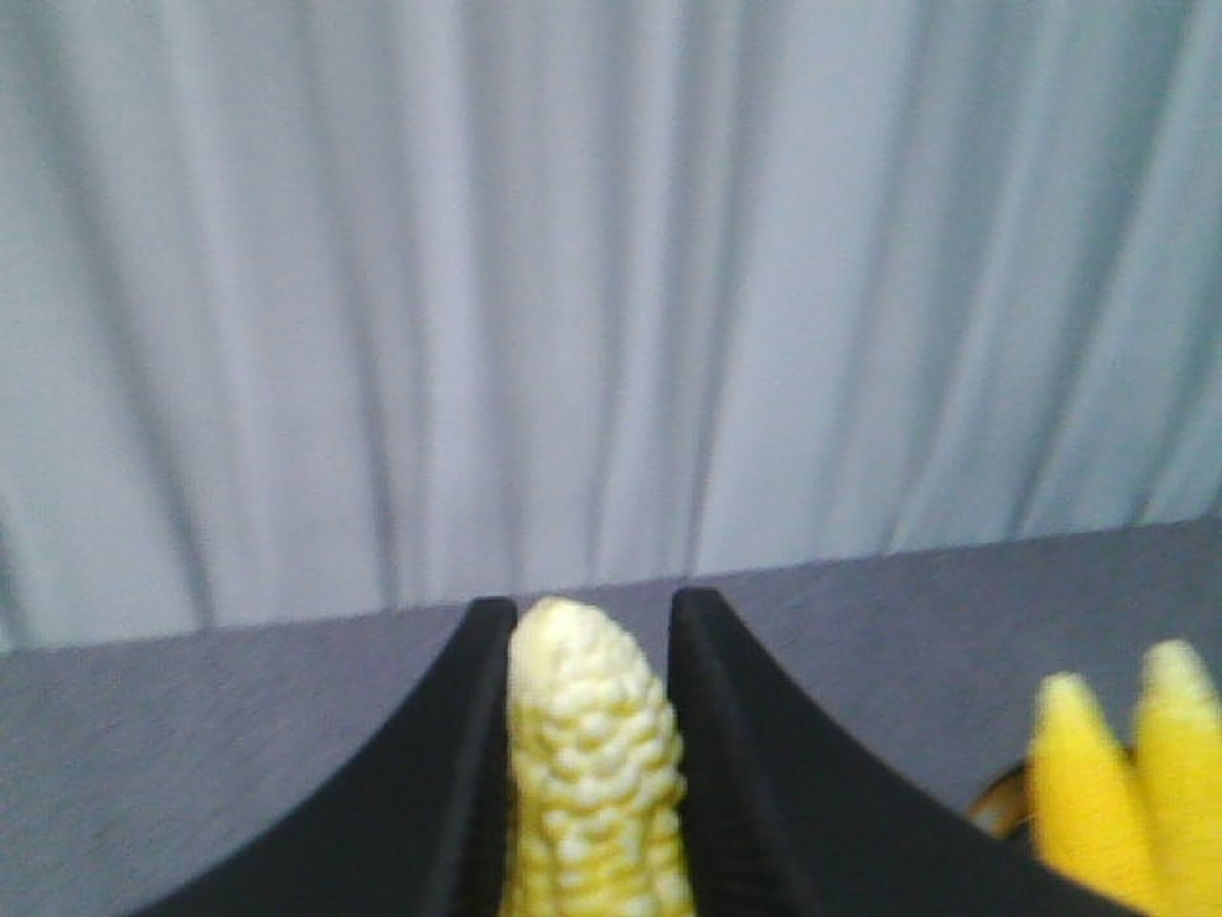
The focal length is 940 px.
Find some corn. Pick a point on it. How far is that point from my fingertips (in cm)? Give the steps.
Where the fingertips would meet: at (592, 655), depth ≈ 12.0 cm
Corn: at (596, 845), depth ≈ 8.8 cm
Ahead = object depth - fingertip depth = 8.8 - 12.0 = -3.2 cm
Right of the fingertips ≈ 0.0 cm
Down from the fingertips ≈ 0.9 cm
Distance = √(ahead² + right² + down²) = √((-3.2)² + 0.0² + 0.9²) = 3.3 cm
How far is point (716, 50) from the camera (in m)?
0.580
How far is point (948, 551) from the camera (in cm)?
83.9
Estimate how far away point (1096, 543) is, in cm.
86.9
